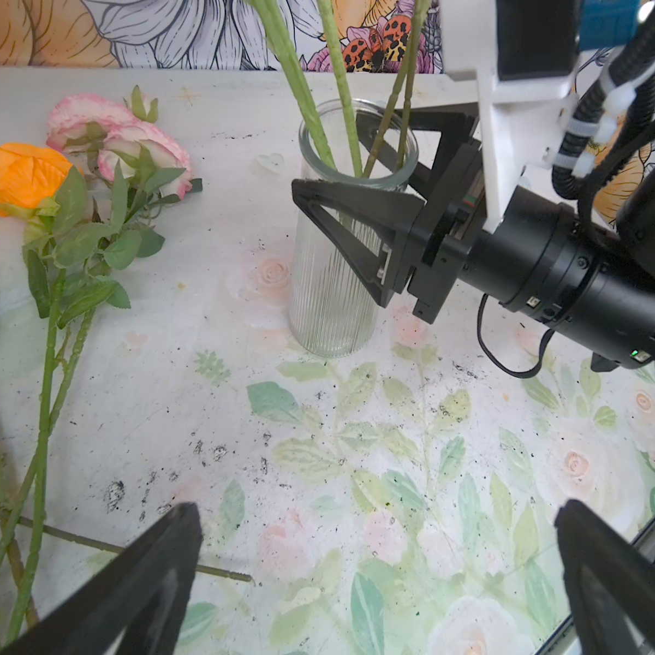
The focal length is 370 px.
**Cutting the print down the middle and keeping only the left piece, would you still have most of the pink bloom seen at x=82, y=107?**
Yes.

**A vertical line starts at the photo's centre and slides sideways. To reach a side edge without ever crossing the pink bloom, which way should it slide, left or right?**
Right.

**If you covered the right half of this photo with your hand, would most of the pink flower seen at x=129, y=137 still be visible?**
Yes.

